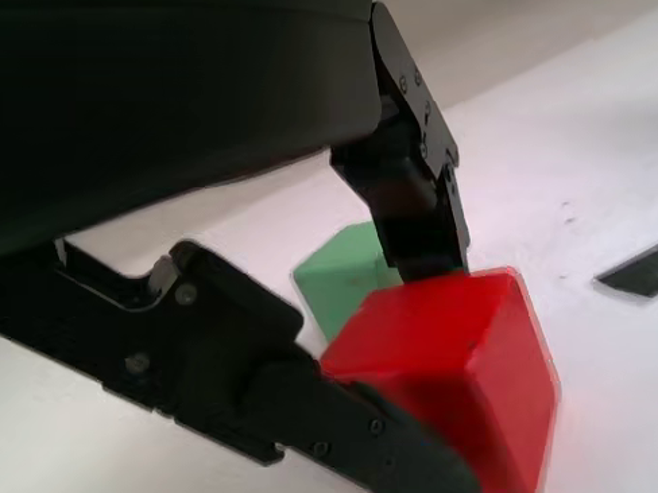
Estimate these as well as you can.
Measured from the camera, the farther of the spot at (627, 478) and the spot at (522, 202) is the spot at (522, 202).
Measured from the camera, the farther of the spot at (633, 140) and the spot at (637, 206) is the spot at (633, 140).
Measured from the camera, the farther of the spot at (654, 391) and the spot at (548, 220) is the spot at (548, 220).
